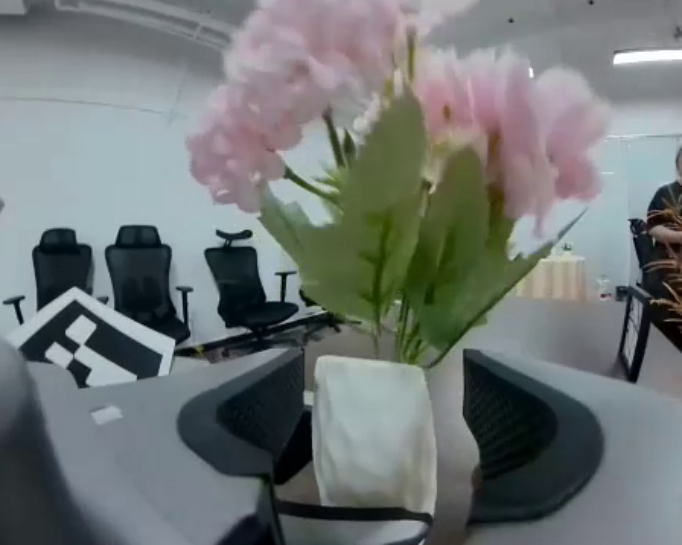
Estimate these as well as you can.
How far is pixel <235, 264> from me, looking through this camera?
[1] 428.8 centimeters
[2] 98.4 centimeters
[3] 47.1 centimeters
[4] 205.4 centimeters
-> [4] 205.4 centimeters
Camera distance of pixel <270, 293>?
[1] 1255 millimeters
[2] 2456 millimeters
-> [2] 2456 millimeters
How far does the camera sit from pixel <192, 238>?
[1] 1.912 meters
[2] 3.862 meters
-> [1] 1.912 meters
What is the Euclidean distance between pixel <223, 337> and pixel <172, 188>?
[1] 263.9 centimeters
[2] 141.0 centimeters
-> [2] 141.0 centimeters
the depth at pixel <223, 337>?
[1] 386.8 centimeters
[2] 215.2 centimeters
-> [2] 215.2 centimeters
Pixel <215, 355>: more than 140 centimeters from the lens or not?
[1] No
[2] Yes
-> [2] Yes
